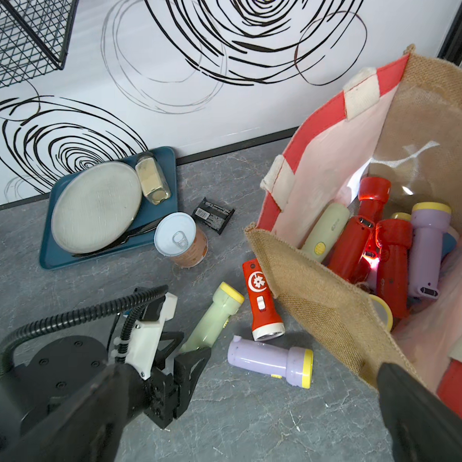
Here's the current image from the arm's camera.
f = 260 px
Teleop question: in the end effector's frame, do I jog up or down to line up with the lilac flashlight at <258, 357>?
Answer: Move the gripper down.
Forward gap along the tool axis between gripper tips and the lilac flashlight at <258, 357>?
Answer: The lilac flashlight at <258, 357>: 188 mm.
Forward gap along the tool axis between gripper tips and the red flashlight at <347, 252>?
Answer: The red flashlight at <347, 252>: 245 mm.
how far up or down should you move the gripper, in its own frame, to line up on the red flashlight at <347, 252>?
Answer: It's 98 mm down in the gripper's frame.
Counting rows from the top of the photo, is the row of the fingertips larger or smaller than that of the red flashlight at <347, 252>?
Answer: The row number is larger for the fingertips.
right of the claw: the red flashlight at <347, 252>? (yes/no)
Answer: Yes.
